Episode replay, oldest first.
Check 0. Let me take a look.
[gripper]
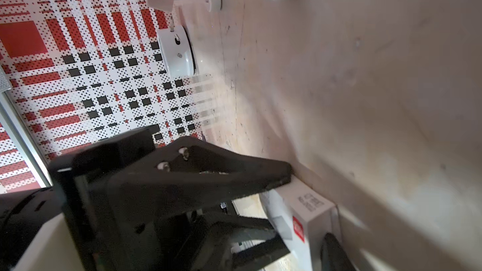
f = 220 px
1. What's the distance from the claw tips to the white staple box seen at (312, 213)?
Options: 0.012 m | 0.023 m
0.023 m
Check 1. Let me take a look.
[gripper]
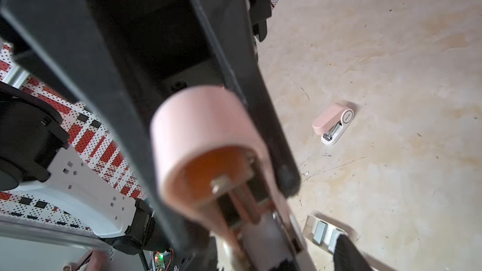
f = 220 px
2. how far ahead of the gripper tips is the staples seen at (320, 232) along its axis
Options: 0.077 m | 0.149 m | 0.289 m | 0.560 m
0.149 m
